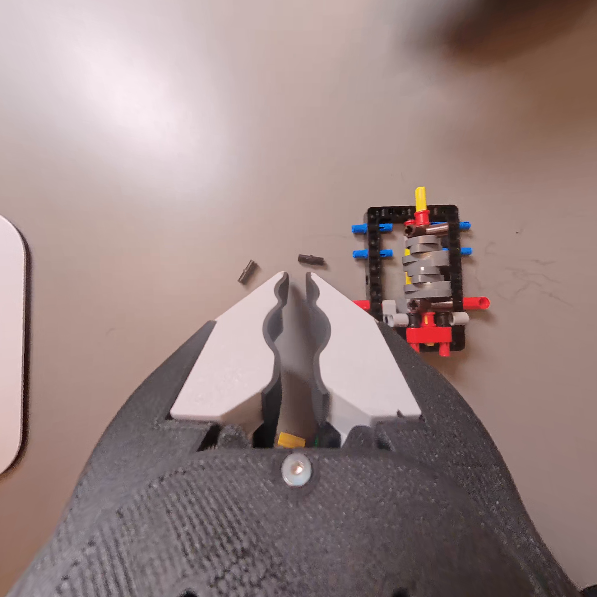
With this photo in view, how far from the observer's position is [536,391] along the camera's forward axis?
161 millimetres

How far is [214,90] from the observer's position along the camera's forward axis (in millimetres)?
159

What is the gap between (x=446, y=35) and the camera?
0.159 metres

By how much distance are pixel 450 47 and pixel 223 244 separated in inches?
7.53

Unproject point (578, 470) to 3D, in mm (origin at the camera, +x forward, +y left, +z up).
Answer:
(160, -179, -110)

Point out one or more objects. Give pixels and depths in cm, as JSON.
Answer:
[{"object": "lego assembly", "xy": [374, 258], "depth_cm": 15.4}]

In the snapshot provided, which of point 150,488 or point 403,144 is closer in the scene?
point 150,488

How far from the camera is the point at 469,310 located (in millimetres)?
161

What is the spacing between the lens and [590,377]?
6.31 inches

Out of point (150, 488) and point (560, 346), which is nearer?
point (150, 488)

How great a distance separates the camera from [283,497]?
0.046 m

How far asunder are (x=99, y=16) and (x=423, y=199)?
0.230m

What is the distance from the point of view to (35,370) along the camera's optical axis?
0.159m

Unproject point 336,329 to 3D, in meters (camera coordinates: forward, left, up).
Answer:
(0.092, -0.014, -0.011)

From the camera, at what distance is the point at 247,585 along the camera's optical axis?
37 mm

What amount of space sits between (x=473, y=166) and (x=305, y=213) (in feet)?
0.366

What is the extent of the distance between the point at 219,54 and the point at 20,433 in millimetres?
268
